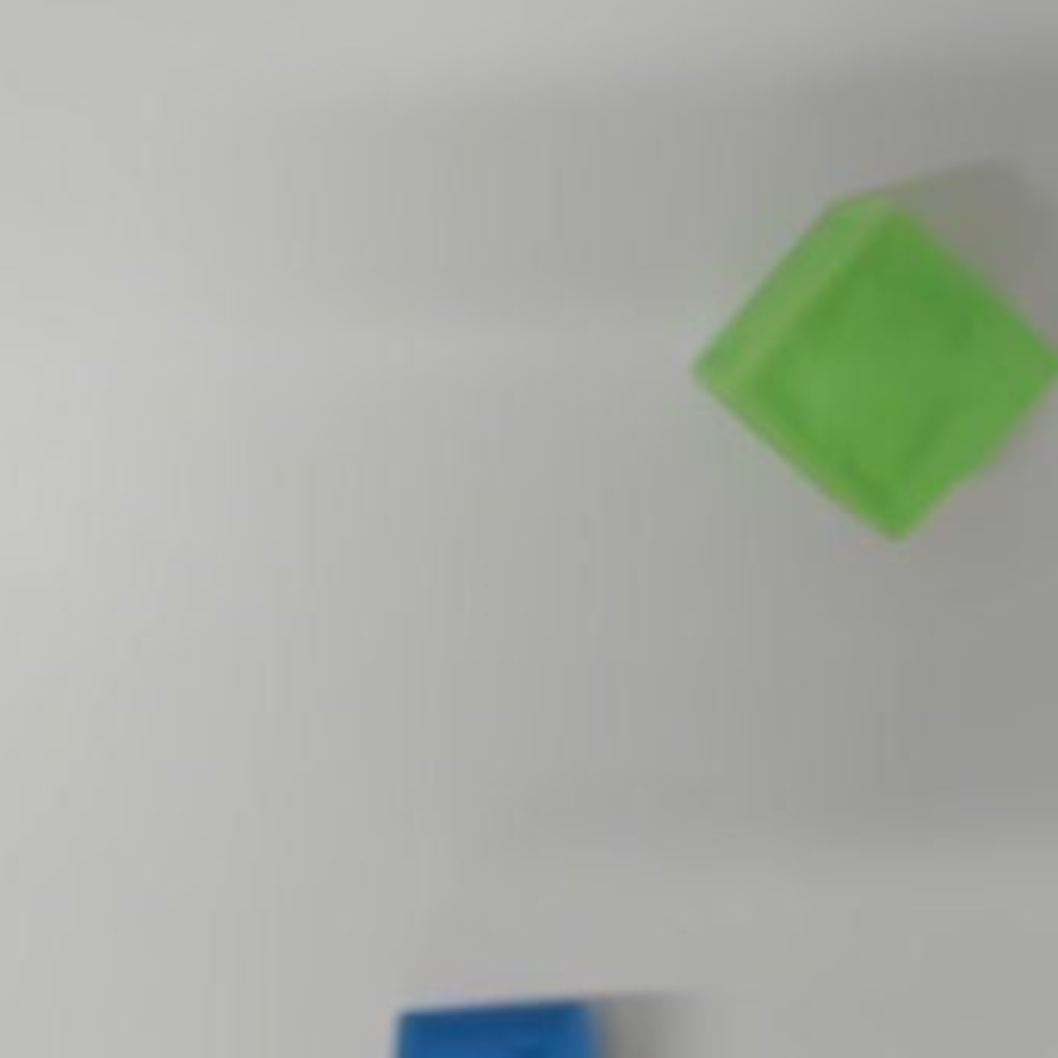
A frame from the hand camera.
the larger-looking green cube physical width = 6.8 cm
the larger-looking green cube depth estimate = 35.1 cm
